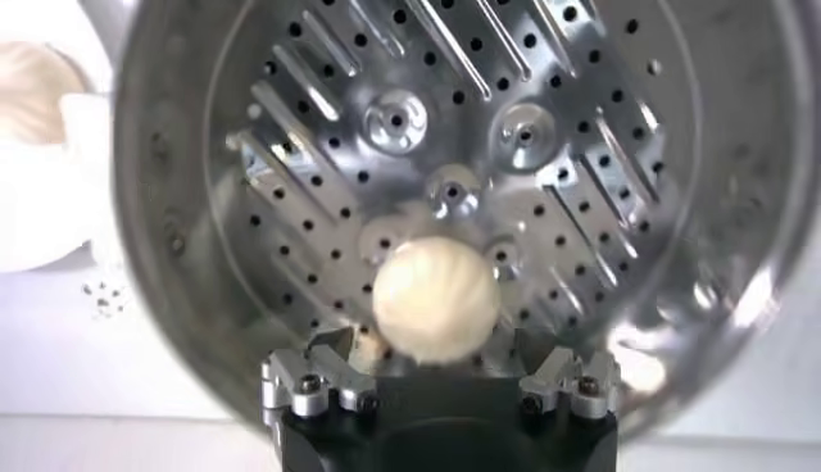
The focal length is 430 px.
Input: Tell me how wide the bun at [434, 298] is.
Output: approx. 0.072 meters
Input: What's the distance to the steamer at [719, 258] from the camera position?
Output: approx. 0.220 meters
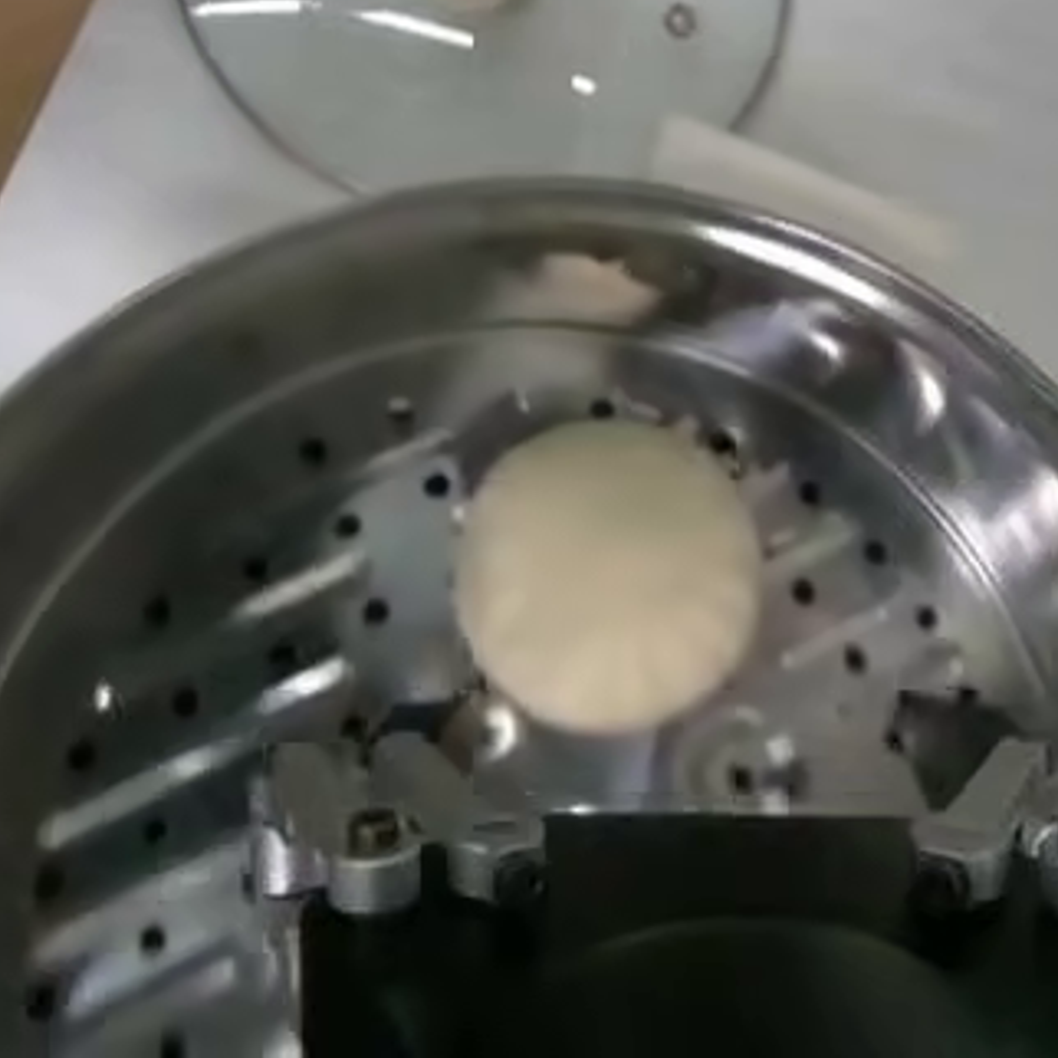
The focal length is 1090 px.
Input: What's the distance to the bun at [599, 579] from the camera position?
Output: approx. 0.243 meters
